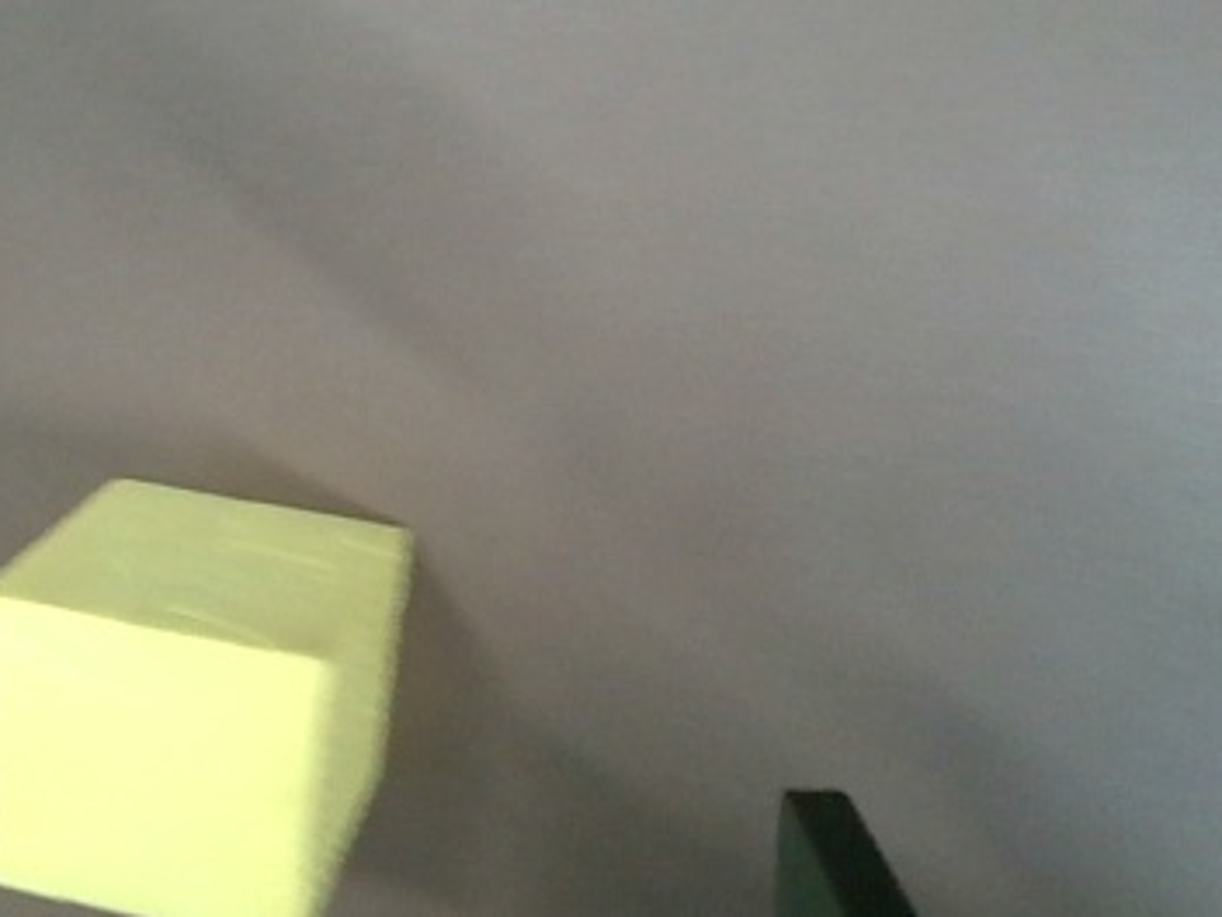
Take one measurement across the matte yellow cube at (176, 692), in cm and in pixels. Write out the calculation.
Real span ≈ 8.0 cm
Edges: (138, 915), (211, 497)
Span in pixels = √((211 - 138)² + (915 - 497)²) = 424 px
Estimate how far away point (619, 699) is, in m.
0.284
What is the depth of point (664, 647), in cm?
27.9
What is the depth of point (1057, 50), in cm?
23.9
